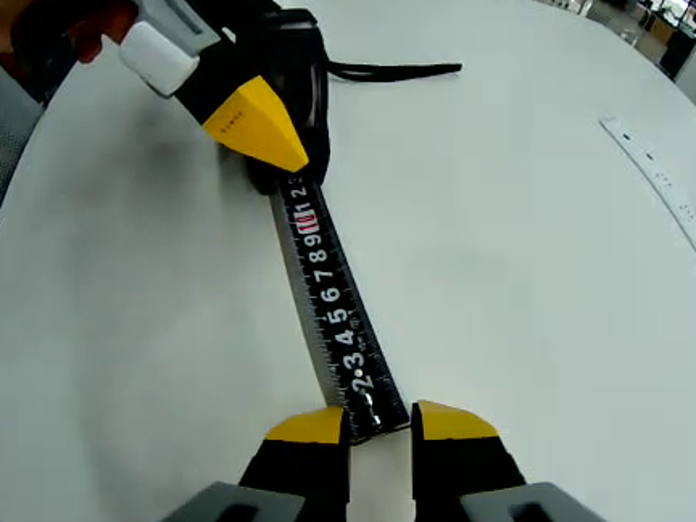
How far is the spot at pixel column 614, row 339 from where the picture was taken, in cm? 14.5 cm
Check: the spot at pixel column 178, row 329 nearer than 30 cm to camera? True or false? true
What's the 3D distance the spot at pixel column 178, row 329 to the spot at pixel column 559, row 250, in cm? 20.8 cm
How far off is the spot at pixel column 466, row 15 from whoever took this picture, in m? 0.366 m
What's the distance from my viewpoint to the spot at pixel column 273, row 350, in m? 0.140 m
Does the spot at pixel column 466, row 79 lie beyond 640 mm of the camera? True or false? false
